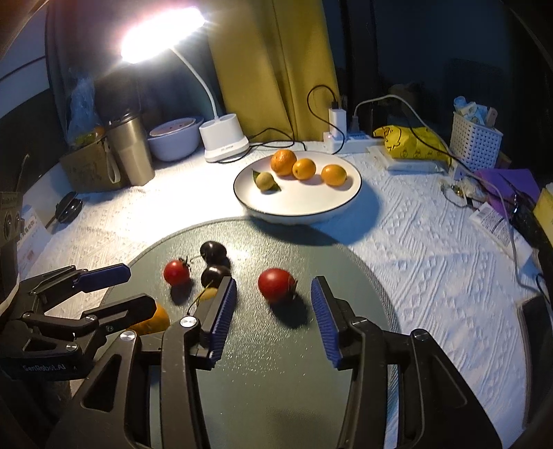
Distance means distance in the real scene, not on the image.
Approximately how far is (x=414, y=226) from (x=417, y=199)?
6.4cm

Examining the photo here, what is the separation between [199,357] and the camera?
63 mm

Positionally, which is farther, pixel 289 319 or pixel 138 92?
pixel 138 92

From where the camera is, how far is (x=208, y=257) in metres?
0.207

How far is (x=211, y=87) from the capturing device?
39.4cm

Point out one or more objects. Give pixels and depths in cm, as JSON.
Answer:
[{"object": "round grey mat", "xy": [277, 380], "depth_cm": 12.7}, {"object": "red tomato", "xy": [277, 285], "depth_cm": 16.5}, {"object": "white textured cloth", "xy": [432, 242], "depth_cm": 20.2}, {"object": "white plate", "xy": [311, 204], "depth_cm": 27.4}]

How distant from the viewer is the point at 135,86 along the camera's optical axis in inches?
15.19

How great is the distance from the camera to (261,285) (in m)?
0.172

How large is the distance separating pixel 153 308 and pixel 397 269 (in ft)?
0.718

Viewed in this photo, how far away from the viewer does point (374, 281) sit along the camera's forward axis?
0.180m

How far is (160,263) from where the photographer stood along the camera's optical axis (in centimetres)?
22.8

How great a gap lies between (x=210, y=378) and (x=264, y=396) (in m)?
0.045

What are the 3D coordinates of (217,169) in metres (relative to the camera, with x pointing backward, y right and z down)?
(-0.403, -0.113, -0.113)

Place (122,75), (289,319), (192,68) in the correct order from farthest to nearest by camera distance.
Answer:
(122,75) → (192,68) → (289,319)

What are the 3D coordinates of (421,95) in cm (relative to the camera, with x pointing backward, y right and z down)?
(-37.1, 37.7, -33.6)

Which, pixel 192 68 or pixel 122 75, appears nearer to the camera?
pixel 192 68

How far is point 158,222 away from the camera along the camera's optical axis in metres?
0.292

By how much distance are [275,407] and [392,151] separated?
1.268 feet
